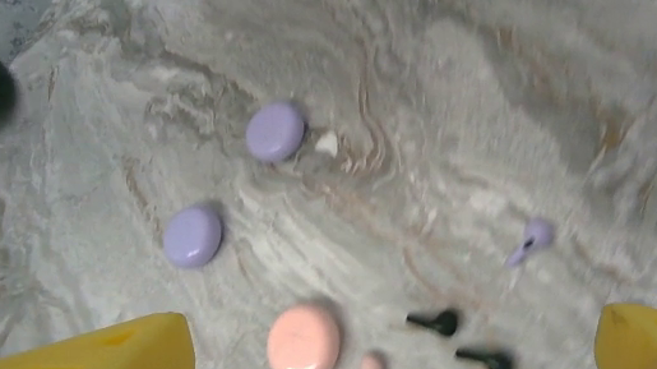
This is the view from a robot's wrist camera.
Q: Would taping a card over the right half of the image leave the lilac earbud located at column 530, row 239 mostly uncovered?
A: no
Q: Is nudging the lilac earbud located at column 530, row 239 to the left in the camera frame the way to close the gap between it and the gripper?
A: yes
